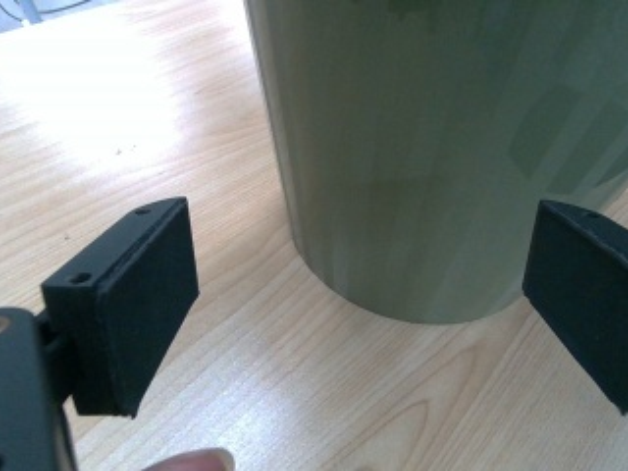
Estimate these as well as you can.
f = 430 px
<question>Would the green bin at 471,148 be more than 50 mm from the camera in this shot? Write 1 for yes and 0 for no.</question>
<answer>1</answer>
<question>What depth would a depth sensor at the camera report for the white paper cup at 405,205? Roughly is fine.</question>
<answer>I can't spot any white paper cup.</answer>
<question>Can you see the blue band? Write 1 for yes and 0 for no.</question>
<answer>0</answer>
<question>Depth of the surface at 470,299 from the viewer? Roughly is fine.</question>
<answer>197 mm.</answer>
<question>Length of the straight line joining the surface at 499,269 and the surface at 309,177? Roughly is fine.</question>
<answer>89 mm</answer>
